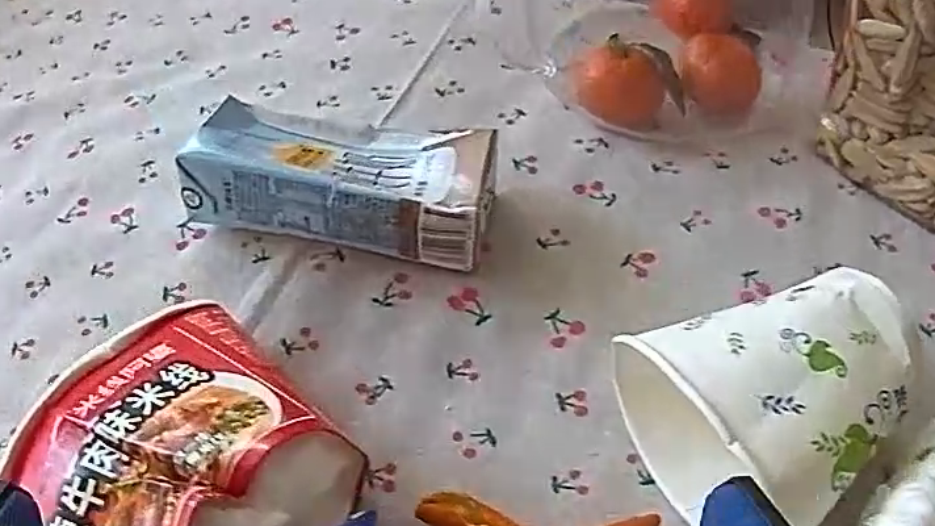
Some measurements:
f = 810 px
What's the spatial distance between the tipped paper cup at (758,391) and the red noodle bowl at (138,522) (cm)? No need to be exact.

17cm.

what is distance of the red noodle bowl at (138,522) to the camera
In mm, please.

204mm.

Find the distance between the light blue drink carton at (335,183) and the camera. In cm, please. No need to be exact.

29cm.

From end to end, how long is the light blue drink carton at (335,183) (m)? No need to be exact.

0.12m.

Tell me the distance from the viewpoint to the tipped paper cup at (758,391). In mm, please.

203mm.

